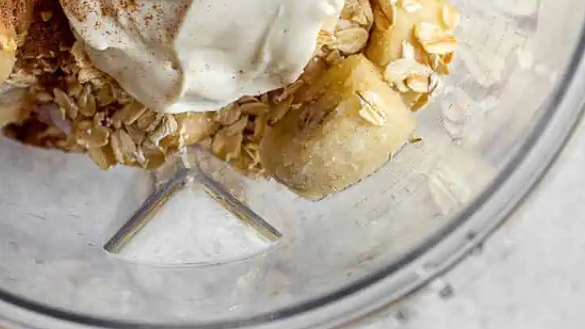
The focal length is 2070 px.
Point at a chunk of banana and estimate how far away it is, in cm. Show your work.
Location: (338, 131)
Endpoints: (274, 178), (390, 88)
Span in the image = √((390 - 274)² + (178 - 88)²) = 147 px
Real span ≈ 2.8 cm
Depth = focal length × real span / span in the image = 2070 × 2.8 / 147 = 39.4 cm
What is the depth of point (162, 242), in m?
0.43
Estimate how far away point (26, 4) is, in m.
0.40
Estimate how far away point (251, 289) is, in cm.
43.1
